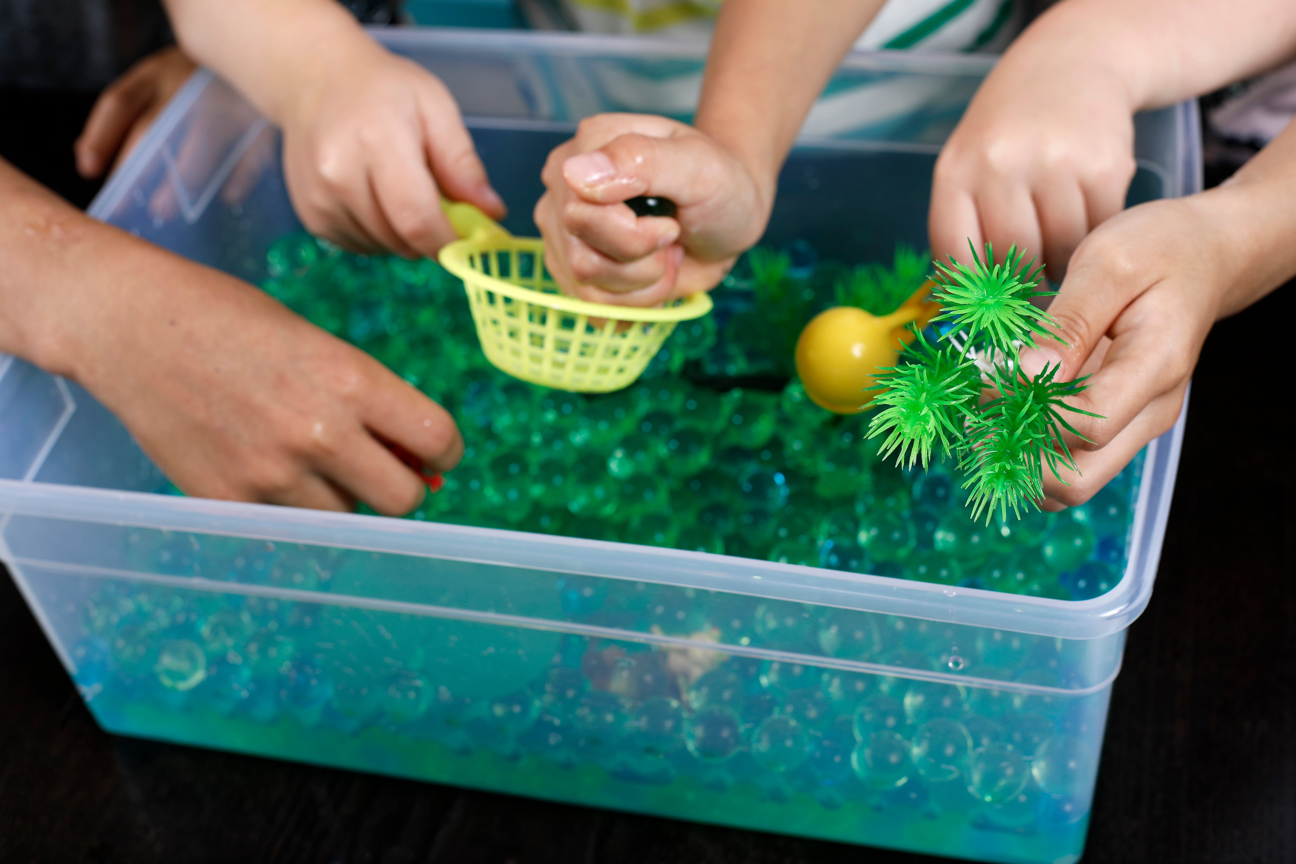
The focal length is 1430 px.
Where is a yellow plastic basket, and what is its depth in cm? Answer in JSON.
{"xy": [550, 315], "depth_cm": 51.5}
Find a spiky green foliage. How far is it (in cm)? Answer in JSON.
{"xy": [958, 384], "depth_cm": 40.9}
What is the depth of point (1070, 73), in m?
0.529
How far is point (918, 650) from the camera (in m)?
0.461
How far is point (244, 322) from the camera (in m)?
0.519
